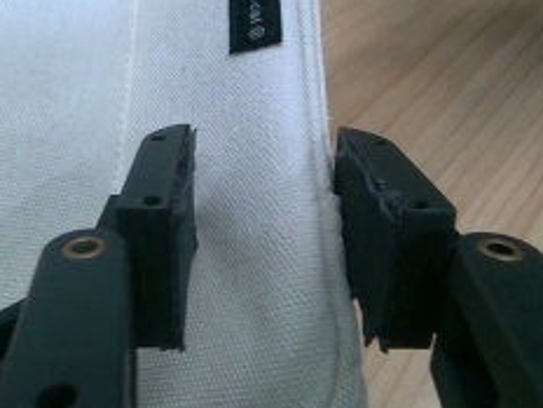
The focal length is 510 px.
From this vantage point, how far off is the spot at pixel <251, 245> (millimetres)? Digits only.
104
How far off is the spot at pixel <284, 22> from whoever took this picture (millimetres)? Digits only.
137
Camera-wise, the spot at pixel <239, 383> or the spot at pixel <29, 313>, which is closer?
spot at pixel <29, 313>
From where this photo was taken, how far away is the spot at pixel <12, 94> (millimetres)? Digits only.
147
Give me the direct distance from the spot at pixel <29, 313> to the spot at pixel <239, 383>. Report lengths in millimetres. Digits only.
47
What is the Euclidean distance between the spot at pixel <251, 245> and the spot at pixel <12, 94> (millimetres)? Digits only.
95
